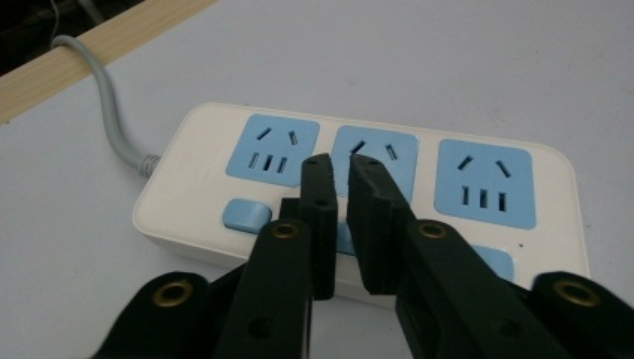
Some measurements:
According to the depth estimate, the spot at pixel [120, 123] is 20 cm from the camera.
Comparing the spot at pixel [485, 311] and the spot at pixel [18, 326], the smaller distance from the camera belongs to the spot at pixel [485, 311].
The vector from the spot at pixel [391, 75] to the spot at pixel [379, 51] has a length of 2 cm.
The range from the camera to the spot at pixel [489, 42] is 20 cm.
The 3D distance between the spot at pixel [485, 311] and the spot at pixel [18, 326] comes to 19 cm.
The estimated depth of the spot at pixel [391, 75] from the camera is 19 cm.
